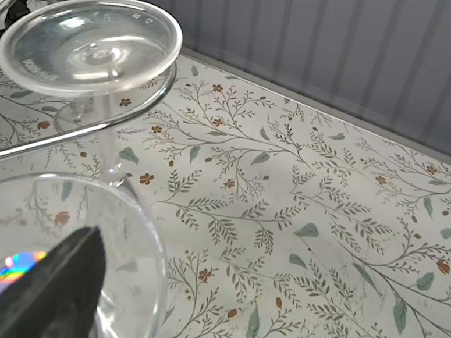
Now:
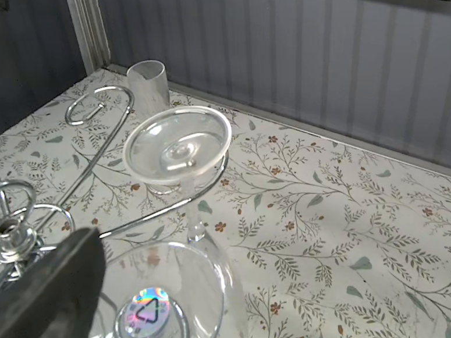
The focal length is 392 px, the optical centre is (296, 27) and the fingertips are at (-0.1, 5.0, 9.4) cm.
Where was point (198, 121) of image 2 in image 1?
[131, 20]
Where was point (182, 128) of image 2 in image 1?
[106, 25]
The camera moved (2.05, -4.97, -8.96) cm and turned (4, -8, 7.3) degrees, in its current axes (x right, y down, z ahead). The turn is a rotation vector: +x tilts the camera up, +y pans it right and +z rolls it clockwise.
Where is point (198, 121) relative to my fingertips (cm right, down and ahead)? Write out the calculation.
Match in image 1: (131, 20)
Lens distortion: small, but non-square pixels can throw off triangulation
Estimated depth ≈ 28.6 cm
Right of the camera ≈ -7.2 cm
Down from the camera ≈ 6.4 cm
From the fingertips = (right, down, depth) − fingertips = (-7.2, 6.4, 28.6) − (-0.1, 5.0, 9.4) = (-7.1, 1.4, 19.2) cm
Between the fingers? no
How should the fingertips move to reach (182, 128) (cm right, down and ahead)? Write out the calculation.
Match in image 1: (106, 25)
Lens distortion: small, but non-square pixels can throw off triangulation
Estimated depth ≈ 28.1 cm
Right of the camera ≈ -8.1 cm
Down from the camera ≈ 6.7 cm
From the fingertips = (right, down, depth) − fingertips = (-8.1, 6.7, 28.1) − (-0.1, 5.0, 9.4) = (-8.0, 1.7, 18.7) cm
Between the fingers? no
